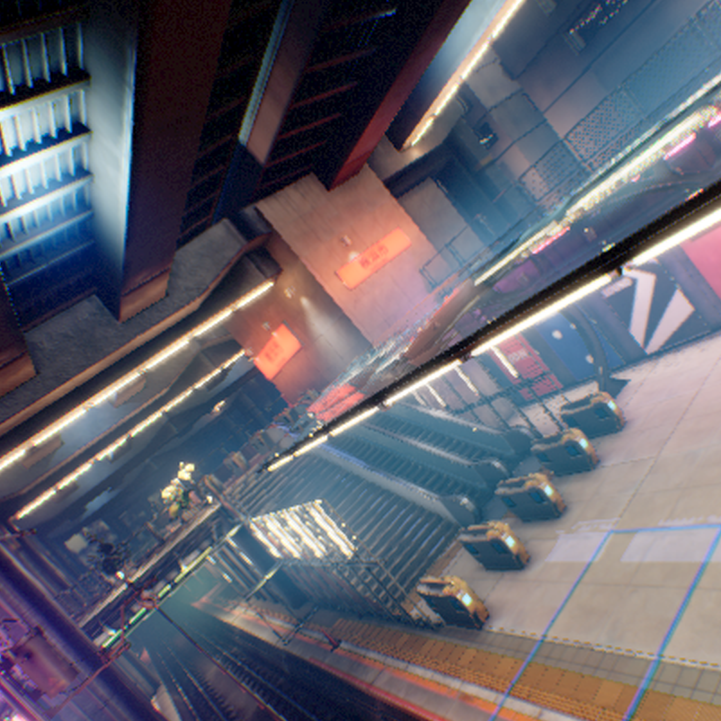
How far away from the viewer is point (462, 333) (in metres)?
27.9

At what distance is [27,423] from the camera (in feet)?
70.8

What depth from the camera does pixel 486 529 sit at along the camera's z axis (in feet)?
50.5

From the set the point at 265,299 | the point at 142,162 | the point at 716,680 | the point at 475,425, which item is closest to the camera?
the point at 716,680

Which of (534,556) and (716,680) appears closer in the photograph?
(716,680)

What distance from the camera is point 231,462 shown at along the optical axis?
30567mm

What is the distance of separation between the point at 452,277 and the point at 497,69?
2775 cm

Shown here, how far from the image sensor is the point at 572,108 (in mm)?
39184

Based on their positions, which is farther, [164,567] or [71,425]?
[71,425]

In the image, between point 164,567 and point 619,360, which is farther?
point 164,567

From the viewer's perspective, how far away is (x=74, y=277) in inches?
779

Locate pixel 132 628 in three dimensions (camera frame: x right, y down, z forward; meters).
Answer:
(-10.33, 12.26, 26.35)

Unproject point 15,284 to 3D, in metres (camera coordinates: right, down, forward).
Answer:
(-9.94, -2.14, 17.48)

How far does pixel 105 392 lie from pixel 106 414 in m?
12.2

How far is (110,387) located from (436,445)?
13.5 m

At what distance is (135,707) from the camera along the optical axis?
65.7 feet

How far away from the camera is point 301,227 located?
86.8 ft

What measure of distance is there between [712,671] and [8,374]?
66.9 feet

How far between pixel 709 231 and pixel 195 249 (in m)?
19.0

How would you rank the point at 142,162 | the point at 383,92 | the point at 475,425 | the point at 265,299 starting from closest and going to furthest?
the point at 142,162, the point at 383,92, the point at 475,425, the point at 265,299

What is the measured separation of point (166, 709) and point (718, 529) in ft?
88.9

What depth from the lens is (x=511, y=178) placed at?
151ft

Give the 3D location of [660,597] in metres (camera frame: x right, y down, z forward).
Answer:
(5.75, 4.54, 10.43)
